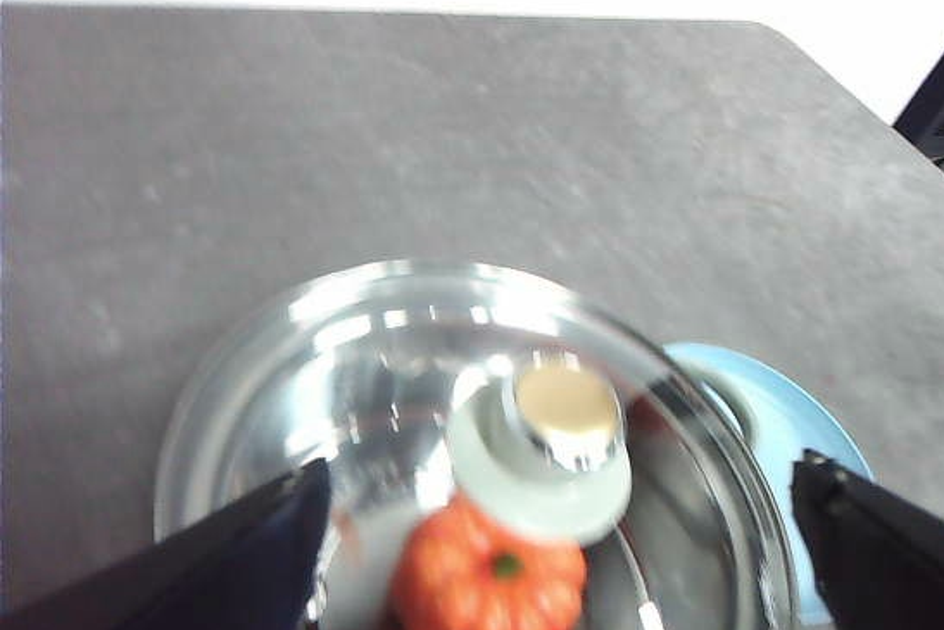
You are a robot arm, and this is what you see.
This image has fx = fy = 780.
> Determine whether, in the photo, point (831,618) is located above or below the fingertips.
below
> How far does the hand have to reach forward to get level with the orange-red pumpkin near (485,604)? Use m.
0.131
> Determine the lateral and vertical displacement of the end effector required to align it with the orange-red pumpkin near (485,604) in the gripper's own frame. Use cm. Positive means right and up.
[-3.1, -13.8]
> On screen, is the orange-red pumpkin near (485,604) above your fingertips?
no
